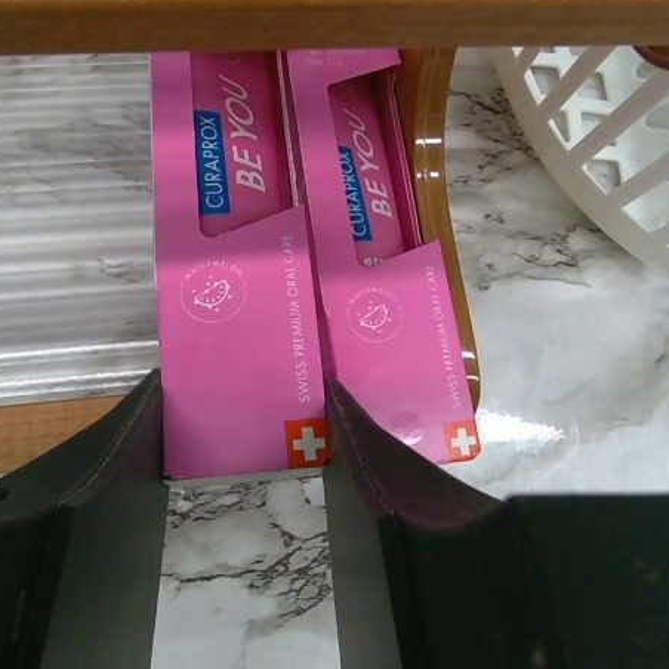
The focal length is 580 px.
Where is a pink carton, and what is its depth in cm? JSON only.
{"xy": [237, 314], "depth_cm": 15.3}
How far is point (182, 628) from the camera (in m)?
0.187
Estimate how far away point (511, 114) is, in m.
0.248
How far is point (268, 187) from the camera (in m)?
0.171
